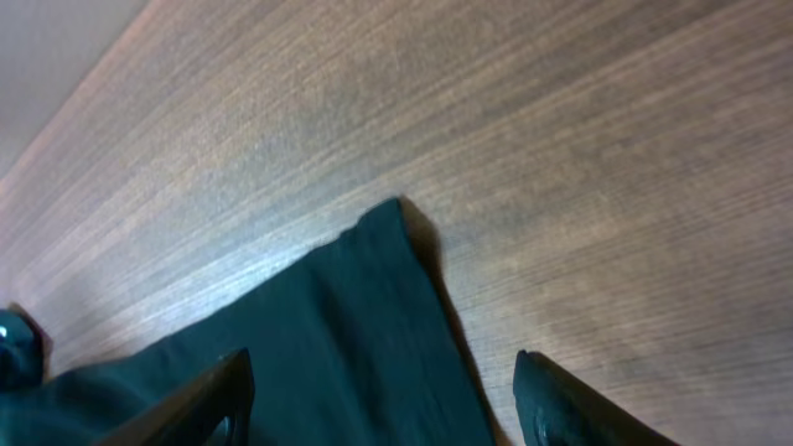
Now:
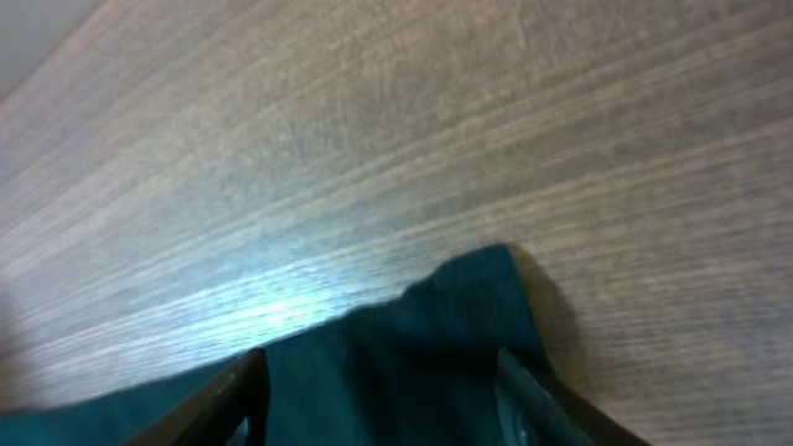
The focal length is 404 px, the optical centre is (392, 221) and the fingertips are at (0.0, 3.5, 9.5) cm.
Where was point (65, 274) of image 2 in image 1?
[110, 269]
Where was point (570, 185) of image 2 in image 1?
[427, 156]
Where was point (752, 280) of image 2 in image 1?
[516, 197]
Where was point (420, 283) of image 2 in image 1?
[349, 230]
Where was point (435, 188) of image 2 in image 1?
[354, 168]
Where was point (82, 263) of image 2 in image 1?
[122, 258]
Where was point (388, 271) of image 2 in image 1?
[331, 226]
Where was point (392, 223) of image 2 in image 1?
[330, 195]
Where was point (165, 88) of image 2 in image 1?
[167, 117]
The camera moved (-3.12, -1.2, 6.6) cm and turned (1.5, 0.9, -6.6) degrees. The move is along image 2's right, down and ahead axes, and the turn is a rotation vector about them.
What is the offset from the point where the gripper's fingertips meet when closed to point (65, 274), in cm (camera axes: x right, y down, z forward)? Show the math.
In image 1: (110, 269)
Lens distortion: small
Without the rotation = (110, 269) rotated by (-1.5, -0.9, 6.6) degrees = (95, 247)
Disparity in x = 95 − 65 = 30 px
Pixels from centre = 95 − 392 = -297 px
Depth = (focal length × move right − pixels from centre × move ahead) / disparity = (404 × (-3.12) − (-297) × 6.6) / 30 = (-1260.48 − (-1960.2)) / 30 = 699.72 / 30 = 23.3 cm
Right of the camera ≈ -19.2 cm
Down from the camera ≈ 3.1 cm
Offset = (right, down, depth) − fingertips = (-19.2, 3.1, 23.3) − (0.0, 3.5, 9.5) = (-19.2, -0.4, 13.8) cm
Would closing now pinch that exact spot? no
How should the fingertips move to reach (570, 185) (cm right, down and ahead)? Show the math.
In image 1: (427, 156)
Lens distortion: small
Without the rotation = (427, 156) rotated by (-1.5, -0.9, 6.6) degrees = (427, 171)
Disparity in x = 427 − 570 = -143 px
Pixels from centre = 427 − 392 = 35 px
Depth = (focal length × move right − pixels from centre × move ahead) / disparity = (404 × (-3.12) − 35 × 6.6) / (-143) = (-1260.48 − 231) / (-143) = -1491.48 / (-143) = 10.4 cm
Right of the camera = (x − centre x) × depth / focal length = (570 − 392) × 10.4 / 404 = 4.6 cm
Down from the camera = (y − centre y) × depth / focal length = (185 − 221) × 10.4 / 404 = -0.9 cm
Offset = (right, down, depth) − fingertips = (4.6, -0.9, 10.4) − (0.0, 3.5, 9.5) = (4.6, -4.4, 0.9) cm
Would closing now pinch that exact spot? no
